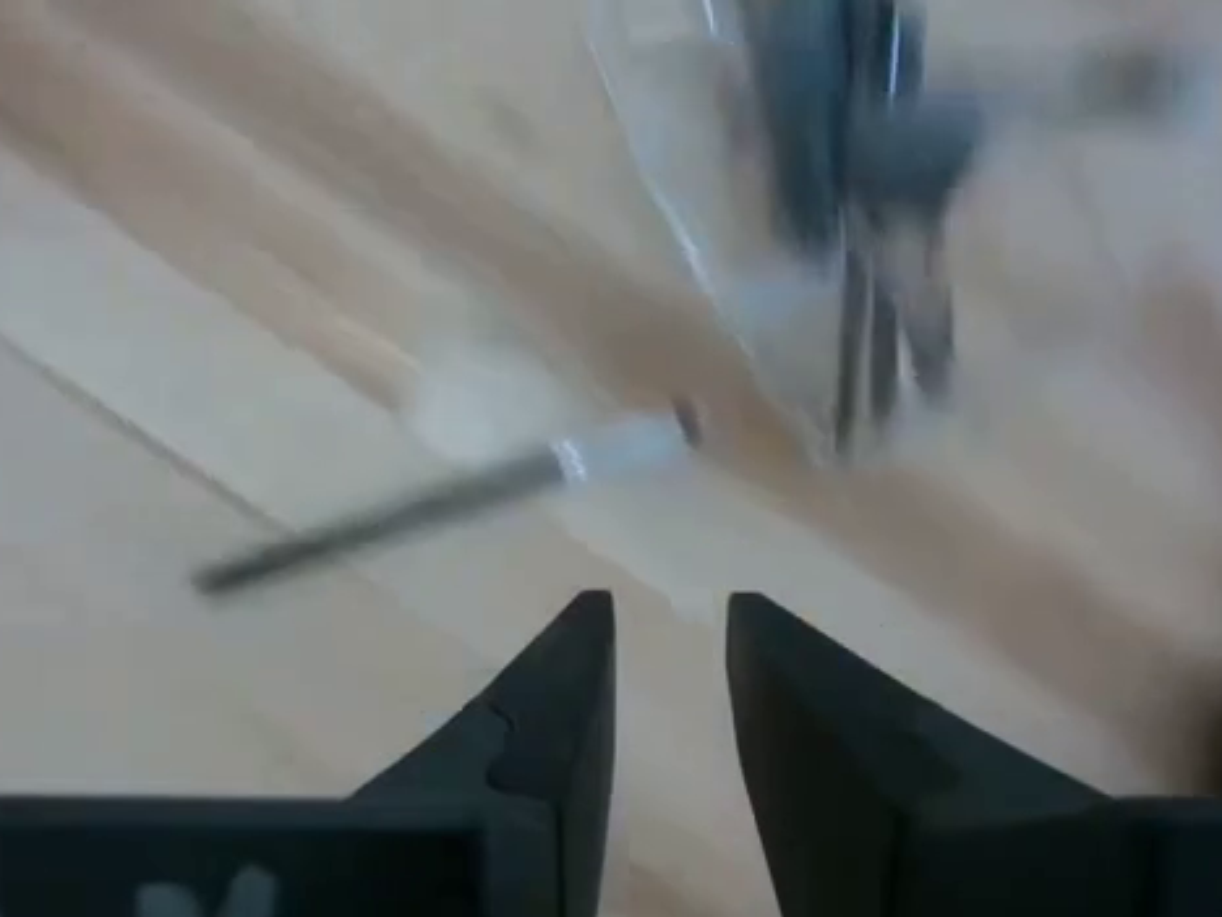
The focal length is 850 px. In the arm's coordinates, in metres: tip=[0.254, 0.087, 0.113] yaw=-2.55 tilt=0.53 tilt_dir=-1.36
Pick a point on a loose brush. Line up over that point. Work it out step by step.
Loose brush: pixel (447, 497)
Spot straight below the gripper: (526, 597)
Offset right in the picture: about -0.022 m
Offset up in the picture: about 0.028 m
Picture right, in the arm's axes = (cos(yaw), sin(yaw)) = (cos(-2.55), sin(-2.55)) = (-0.830, -0.558)
Picture up, in the arm's axes = (-sin(yaw), cos(yaw)) = (0.558, -0.830)
Move = offset right * picture right + offset up * picture up = -0.022 * (-0.830, -0.558) + 0.028 * (0.558, -0.830) = (0.034, -0.011) m
Goal = tip + move = (0.254, 0.087) + (0.034, -0.011) = (0.288, 0.076) m
Length of the move = sqrt(0.034^2 + (-0.011)^2) = 0.036 m
Lined up before the move (within 0.02 m)? 0.036 >= 0.02, so no
